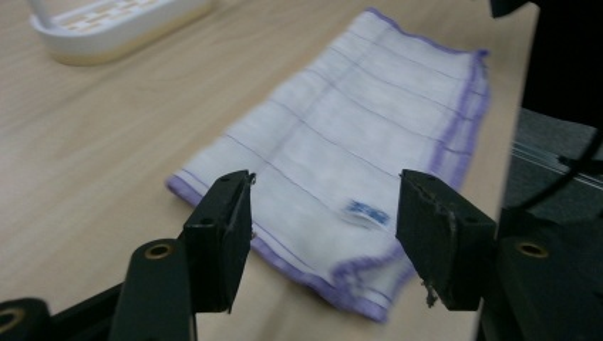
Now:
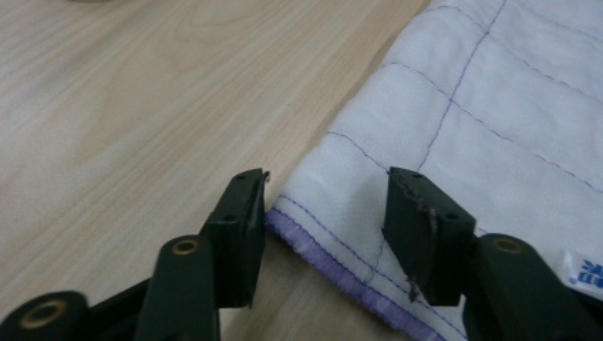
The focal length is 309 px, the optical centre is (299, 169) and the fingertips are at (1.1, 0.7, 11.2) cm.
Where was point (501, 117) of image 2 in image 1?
[332, 131]
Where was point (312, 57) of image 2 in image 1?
[224, 100]
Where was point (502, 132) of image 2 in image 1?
[331, 140]
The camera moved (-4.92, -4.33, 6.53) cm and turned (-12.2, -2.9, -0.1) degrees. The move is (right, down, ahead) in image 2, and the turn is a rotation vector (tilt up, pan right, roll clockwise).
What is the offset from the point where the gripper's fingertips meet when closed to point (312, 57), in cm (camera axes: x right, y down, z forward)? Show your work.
Match in image 1: (224, 100)
Lens distortion: small
With the camera's turn undone = (224, 100) rotated by (12.2, 2.9, 0.1) degrees = (236, 27)
Parallax in x = 236 − 312 = -76 px
Pixels from centre = 236 − 299 = -63 px
Depth = (focal length × move right − pixels from centre × move ahead) / parallax = (309 × (-4.92) − (-63) × 6.53) / (-76) = (-1520.28 − (-411.39)) / (-76) = -1108.89 / (-76) = 14.6 cm
Right of the camera = (x − centre x) × depth / focal length = (312 − 299) × 14.6 / 309 = 0.6 cm
Down from the camera = (y − centre y) × depth / focal length = (57 − 169) × 14.6 / 309 = -5.3 cm
From the fingertips = (right, down, depth) − fingertips = (0.6, -5.3, 14.6) − (1.1, 0.7, 11.2) = (-0.5, -6.0, 3.4) cm
If I closed now, would that point be between the fingertips? no
